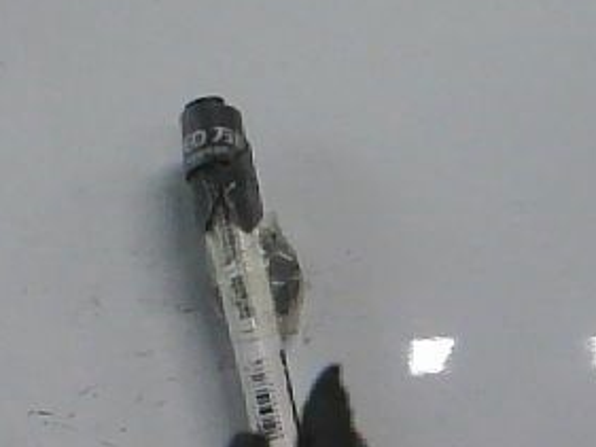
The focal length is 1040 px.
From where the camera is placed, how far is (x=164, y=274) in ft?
1.109

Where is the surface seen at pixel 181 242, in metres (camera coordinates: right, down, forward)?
(-0.038, 0.006, 0.340)

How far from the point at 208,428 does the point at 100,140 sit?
0.102m

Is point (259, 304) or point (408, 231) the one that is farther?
point (408, 231)

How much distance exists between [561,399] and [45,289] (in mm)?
169

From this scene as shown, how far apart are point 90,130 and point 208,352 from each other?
8.5 centimetres

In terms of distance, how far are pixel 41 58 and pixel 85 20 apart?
0.065 ft

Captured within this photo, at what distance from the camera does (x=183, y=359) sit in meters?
0.333

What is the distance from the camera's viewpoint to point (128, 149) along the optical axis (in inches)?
13.65

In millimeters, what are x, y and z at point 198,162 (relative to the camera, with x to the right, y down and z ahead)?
(-30, -18, 312)

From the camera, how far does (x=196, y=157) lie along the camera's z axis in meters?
0.312

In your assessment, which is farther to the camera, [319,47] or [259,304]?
[319,47]

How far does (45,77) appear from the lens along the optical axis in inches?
13.87

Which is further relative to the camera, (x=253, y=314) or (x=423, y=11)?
(x=423, y=11)

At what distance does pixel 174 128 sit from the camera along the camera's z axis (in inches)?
13.69

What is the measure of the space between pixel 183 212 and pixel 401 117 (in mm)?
79

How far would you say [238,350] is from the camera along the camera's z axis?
1.013 feet

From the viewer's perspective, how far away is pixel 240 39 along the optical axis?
0.353m

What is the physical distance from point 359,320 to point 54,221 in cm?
10.5

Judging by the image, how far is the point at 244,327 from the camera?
1.009 feet

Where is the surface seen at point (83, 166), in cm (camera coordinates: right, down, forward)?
(-7.1, -1.9, 34.6)
